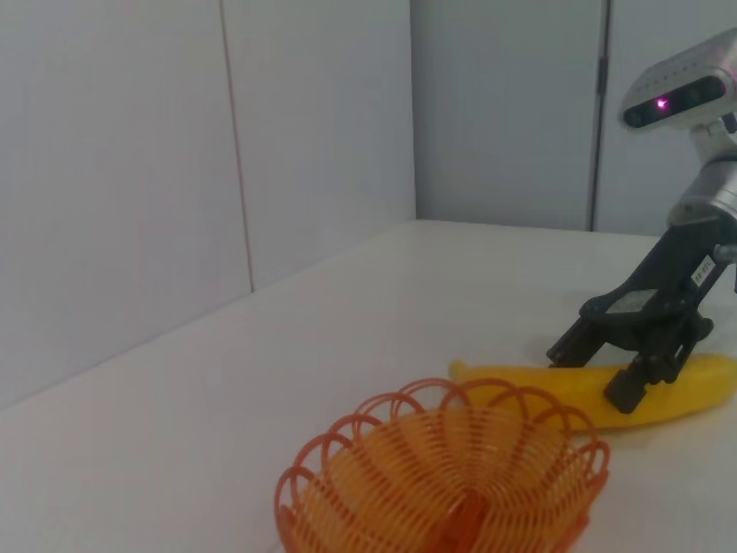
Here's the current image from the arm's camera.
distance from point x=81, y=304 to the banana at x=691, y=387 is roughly 43.1 centimeters
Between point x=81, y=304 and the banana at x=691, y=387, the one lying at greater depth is point x=81, y=304.
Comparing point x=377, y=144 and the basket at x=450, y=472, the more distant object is point x=377, y=144.
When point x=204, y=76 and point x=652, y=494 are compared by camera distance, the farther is point x=204, y=76.
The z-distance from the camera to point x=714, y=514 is 34.6 centimeters.
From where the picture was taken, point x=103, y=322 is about 56.0 centimeters away.
